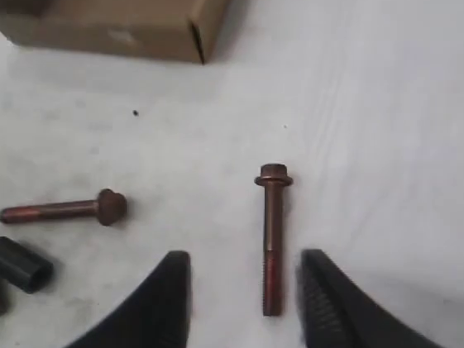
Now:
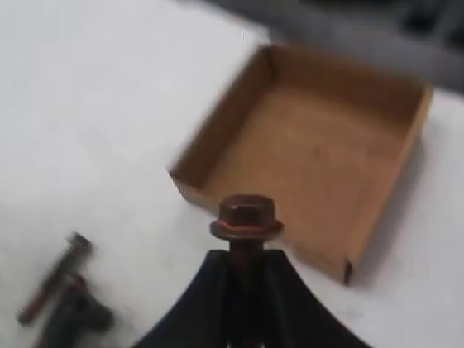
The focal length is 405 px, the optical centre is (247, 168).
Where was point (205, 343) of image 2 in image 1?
on the gripper
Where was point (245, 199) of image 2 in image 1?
moved
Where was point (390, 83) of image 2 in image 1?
out of view
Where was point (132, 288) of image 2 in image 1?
out of view
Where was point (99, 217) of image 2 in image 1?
out of view
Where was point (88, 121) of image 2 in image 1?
out of view
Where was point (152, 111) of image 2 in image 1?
out of view
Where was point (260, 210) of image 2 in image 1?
moved
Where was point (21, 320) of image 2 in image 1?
out of view
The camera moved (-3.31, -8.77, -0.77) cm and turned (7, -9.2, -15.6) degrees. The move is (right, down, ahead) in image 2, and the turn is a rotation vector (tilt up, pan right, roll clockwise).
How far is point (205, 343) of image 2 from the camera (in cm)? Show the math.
In image 1: it moves with the camera, so can't triangulate
Estimated depth: about 7.2 cm
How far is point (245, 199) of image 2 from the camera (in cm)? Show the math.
In image 1: it moved, so can't triangulate
Estimated depth: about 11.4 cm
